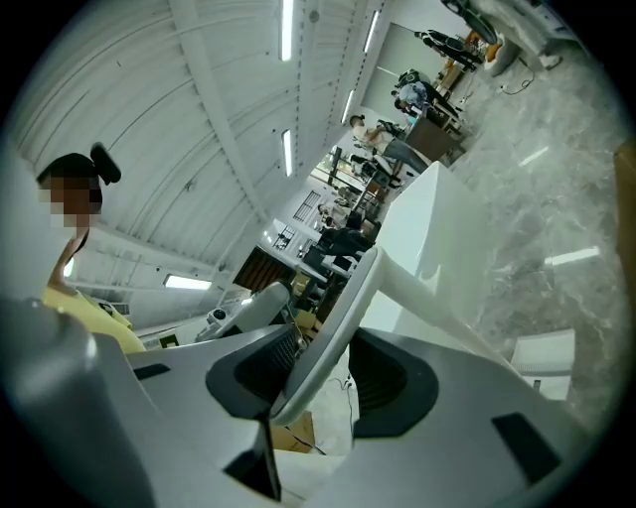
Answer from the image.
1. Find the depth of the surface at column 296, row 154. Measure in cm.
Around 357.8 cm.
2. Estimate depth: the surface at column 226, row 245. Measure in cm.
Around 315.9 cm.
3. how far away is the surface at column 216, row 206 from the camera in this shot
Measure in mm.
Around 2264 mm.
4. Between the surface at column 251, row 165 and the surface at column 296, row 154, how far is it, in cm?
My estimate is 162.8 cm.
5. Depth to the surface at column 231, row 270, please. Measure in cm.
Somewhere near 363.2 cm.
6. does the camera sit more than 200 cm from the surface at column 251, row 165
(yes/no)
Yes.
